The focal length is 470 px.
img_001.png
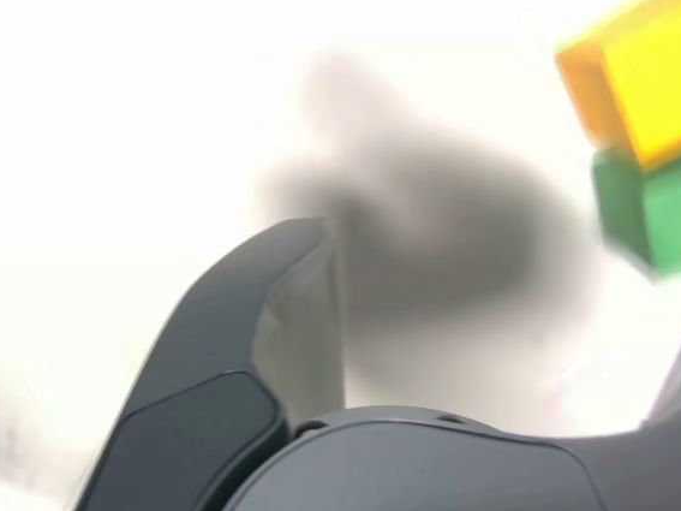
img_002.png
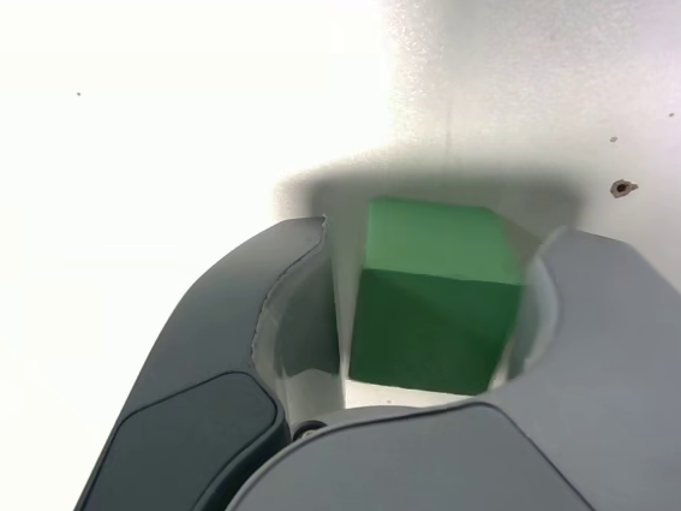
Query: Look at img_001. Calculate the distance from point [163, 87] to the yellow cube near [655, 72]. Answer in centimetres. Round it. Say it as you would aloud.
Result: Seventeen centimetres
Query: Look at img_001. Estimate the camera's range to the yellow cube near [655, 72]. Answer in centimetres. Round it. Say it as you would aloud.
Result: Fifteen centimetres
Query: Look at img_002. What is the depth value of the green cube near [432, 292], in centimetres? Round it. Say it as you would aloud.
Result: Eleven centimetres
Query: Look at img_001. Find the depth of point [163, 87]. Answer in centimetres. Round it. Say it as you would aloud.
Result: Nineteen centimetres
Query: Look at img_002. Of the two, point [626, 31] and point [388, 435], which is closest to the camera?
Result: Point [388, 435]
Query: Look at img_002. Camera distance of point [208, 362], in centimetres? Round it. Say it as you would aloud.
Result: Eight centimetres
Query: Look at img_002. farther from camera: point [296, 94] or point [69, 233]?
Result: Point [69, 233]
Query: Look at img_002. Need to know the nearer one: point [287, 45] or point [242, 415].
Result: Point [242, 415]
